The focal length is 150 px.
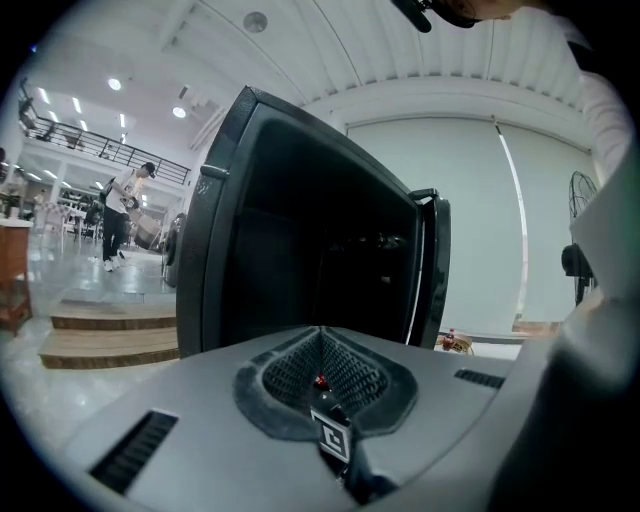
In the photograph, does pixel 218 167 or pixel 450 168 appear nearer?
pixel 218 167

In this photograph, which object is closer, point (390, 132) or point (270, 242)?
point (270, 242)

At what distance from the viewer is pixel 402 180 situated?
1.366m

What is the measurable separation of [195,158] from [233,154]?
8745 mm

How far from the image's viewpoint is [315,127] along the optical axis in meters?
0.153

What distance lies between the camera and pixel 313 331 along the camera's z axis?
0.336 ft

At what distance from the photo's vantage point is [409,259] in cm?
29.7

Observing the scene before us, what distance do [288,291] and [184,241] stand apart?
41.0cm

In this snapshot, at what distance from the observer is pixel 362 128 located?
5.399ft

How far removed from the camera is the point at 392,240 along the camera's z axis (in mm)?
317

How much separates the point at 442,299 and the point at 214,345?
0.386 metres

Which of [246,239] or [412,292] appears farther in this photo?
[246,239]

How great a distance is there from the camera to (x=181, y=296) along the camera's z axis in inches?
3.70

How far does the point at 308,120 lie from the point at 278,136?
1.68 inches

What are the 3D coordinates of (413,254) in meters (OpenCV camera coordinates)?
(0.198, 0.001, 0.294)

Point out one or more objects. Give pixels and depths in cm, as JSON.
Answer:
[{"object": "dark open cabinet", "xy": [290, 240], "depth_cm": 47.7}, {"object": "door", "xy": [430, 270], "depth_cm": 27.4}]

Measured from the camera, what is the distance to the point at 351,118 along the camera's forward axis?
1.645 m

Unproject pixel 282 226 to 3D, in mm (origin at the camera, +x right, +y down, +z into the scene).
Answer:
(-119, -87, 460)
